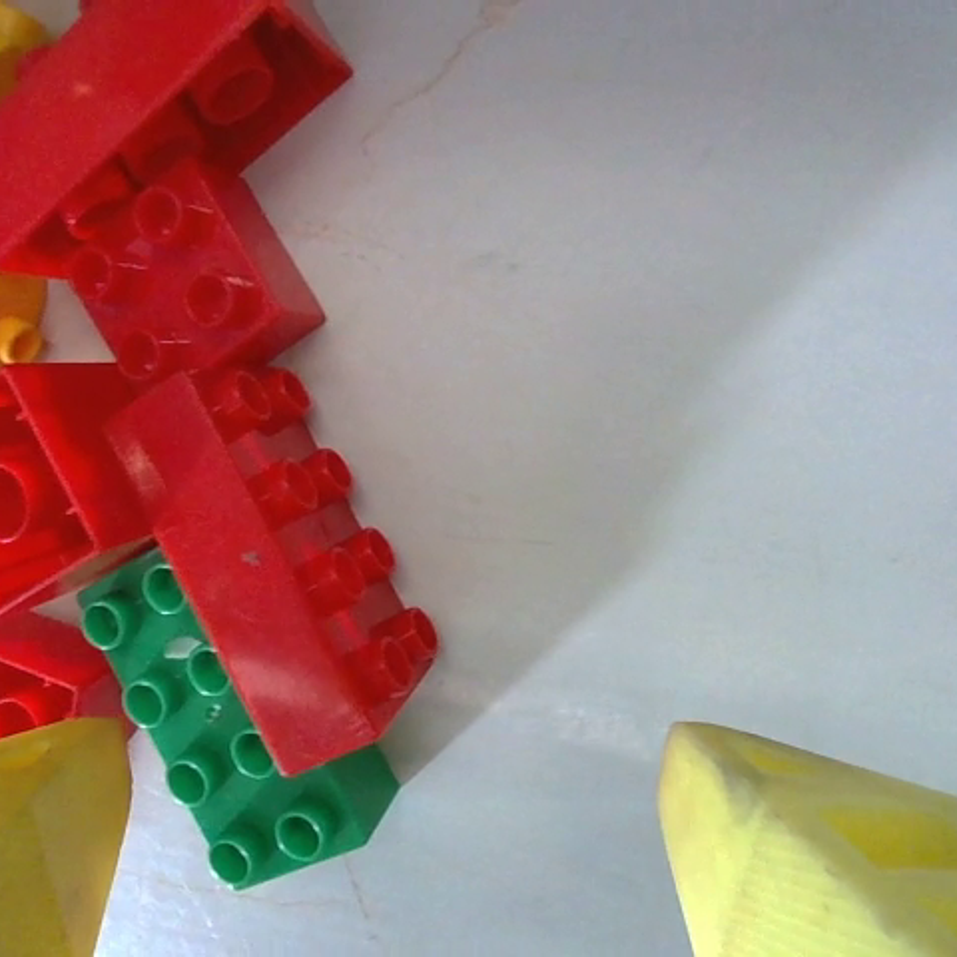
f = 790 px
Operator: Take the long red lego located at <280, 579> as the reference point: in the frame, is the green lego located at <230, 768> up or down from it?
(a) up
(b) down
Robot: (b) down
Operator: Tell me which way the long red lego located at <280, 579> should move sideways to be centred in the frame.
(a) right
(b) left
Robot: (a) right
